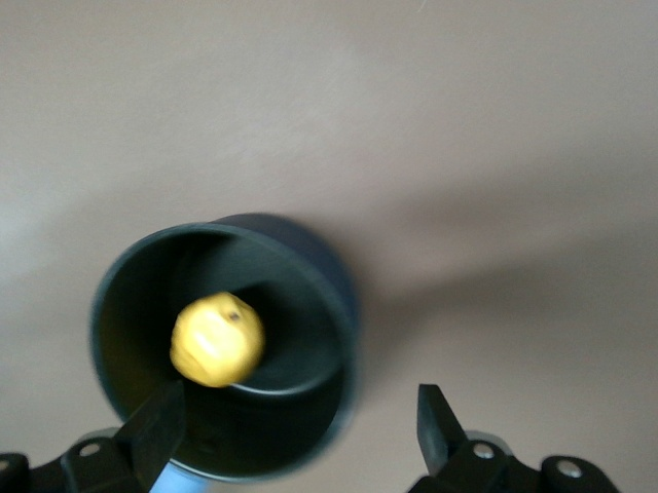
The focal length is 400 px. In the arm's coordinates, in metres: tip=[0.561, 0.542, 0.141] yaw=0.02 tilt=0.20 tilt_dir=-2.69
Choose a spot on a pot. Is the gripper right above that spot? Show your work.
Pot: at (309, 299)
Where the gripper would land: (344, 302)
Error right in the picture ≈ -0.031 m
Error up in the picture ≈ -0.007 m
Picture right, in the arm's axes = (cos(yaw), sin(yaw)) = (cos(0.02), sin(0.02)) = (1.000, 0.020)
Picture up, in the arm's axes = (-sin(yaw), cos(yaw)) = (-0.020, 1.000)
Move = error right × picture right + error up × picture up = -0.031 × (1.000, 0.020) + (-0.007) × (-0.020, 1.000) = (-0.031, -0.008) m
Goal = tip + move = (0.561, 0.542) + (-0.031, -0.008) = (0.530, 0.534) m
Length of the move = √((-0.031)² + (-0.008)²) = 0.032 m
Lined up (within 0.02 m)? 0.032 ≥ 0.02, so no
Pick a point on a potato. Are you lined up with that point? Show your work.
Potato: at (216, 339)
Where the gripper would land: (344, 302)
Error right in the picture ≈ -0.088 m
Error up in the picture ≈ -0.024 m
Picture right, in the arm's axes = (cos(yaw), sin(yaw)) = (cos(0.02), sin(0.02)) = (1.000, 0.020)
Picture up, in the arm's axes = (-sin(yaw), cos(yaw)) = (-0.020, 1.000)
Move = error right × picture right + error up × picture up = -0.088 × (1.000, 0.020) + (-0.024) × (-0.020, 1.000) = (-0.088, -0.026) m
Goal = tip + move = (0.561, 0.542) + (-0.088, -0.026) = (0.473, 0.516) m
Length of the move = √((-0.088)² + (-0.026)²) = 0.092 m
Lined up (within 0.02 m)? 0.092 ≥ 0.02, so no
